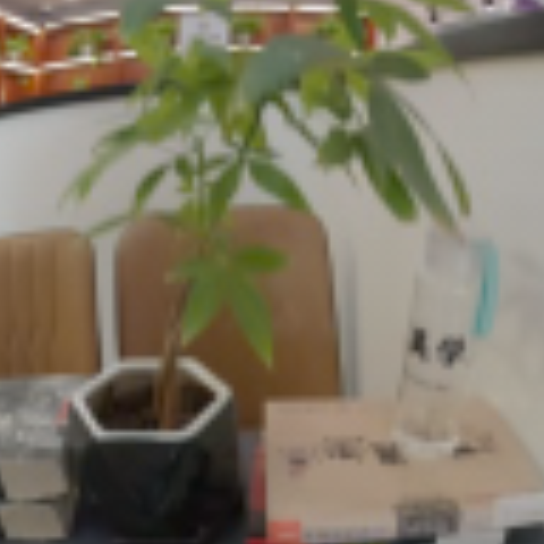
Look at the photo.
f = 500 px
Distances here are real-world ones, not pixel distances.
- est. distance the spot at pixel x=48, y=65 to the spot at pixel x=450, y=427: 498.6cm
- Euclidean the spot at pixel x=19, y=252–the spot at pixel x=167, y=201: 60.1cm
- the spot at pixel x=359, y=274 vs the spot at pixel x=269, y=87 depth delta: 81.9cm
